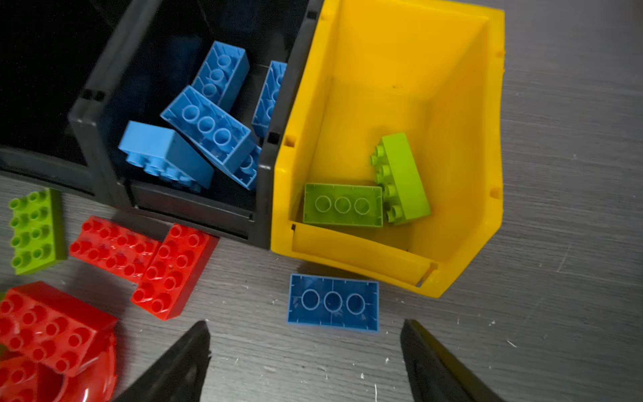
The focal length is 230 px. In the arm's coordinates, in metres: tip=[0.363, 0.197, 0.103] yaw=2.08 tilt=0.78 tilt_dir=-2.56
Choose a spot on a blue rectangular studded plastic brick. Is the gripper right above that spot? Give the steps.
Blue rectangular studded plastic brick: pixel (327, 302)
Spot straight below the gripper: (314, 308)
Gap right in the image ≈ 0.009 m
Gap up in the image ≈ 0.003 m
Image right, in the arm's axes = (cos(yaw), sin(yaw)) = (cos(2.08), sin(2.08)) = (-0.487, 0.873)
Image up, in the arm's axes = (-sin(yaw), cos(yaw)) = (-0.873, -0.487)
Move = gap right × image right + gap up × image up = 0.009 × (-0.487, 0.873) + 0.003 × (-0.873, -0.487) = (-0.007, 0.006) m
Target = tip + move = (0.363, 0.197) + (-0.007, 0.006) = (0.356, 0.203) m
Distance to move = √((-0.007)² + 0.006²) = 0.009 m
Lined up (within 0.02 m)? 0.009 < 0.02, so yes
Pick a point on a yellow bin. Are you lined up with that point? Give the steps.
Yellow bin: pixel (405, 64)
Spot straight below the gripper: (314, 308)
Gap right in the image ≈ 0.083 m
Gap up in the image ≈ 0.183 m
Image right, in the arm's axes = (cos(yaw), sin(yaw)) = (cos(2.08), sin(2.08)) = (-0.487, 0.873)
Image up, in the arm's axes = (-sin(yaw), cos(yaw)) = (-0.873, -0.487)
Move = gap right × image right + gap up × image up = 0.083 × (-0.487, 0.873) + 0.183 × (-0.873, -0.487) = (-0.200, -0.017) m
Target = tip + move = (0.363, 0.197) + (-0.200, -0.017) = (0.163, 0.180) m
Distance to move = √((-0.200)² + (-0.017)²) = 0.201 m
Lined up (within 0.02 m)? 0.201 ≥ 0.02, so no
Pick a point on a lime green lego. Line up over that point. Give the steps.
Lime green lego: pixel (391, 159)
Spot straight below the gripper: (314, 308)
Gap right in the image ≈ 0.063 m
Gap up in the image ≈ 0.100 m
Image right, in the arm's axes = (cos(yaw), sin(yaw)) = (cos(2.08), sin(2.08)) = (-0.487, 0.873)
Image up, in the arm's axes = (-sin(yaw), cos(yaw)) = (-0.873, -0.487)
Move = gap right × image right + gap up × image up = 0.063 × (-0.487, 0.873) + 0.100 × (-0.873, -0.487) = (-0.118, 0.006) m
Target = tip + move = (0.363, 0.197) + (-0.118, 0.006) = (0.245, 0.203) m
Distance to move = √((-0.118)² + 0.006²) = 0.118 m
Lined up before the move (within 0.02 m)? 0.118 ≥ 0.02, so no
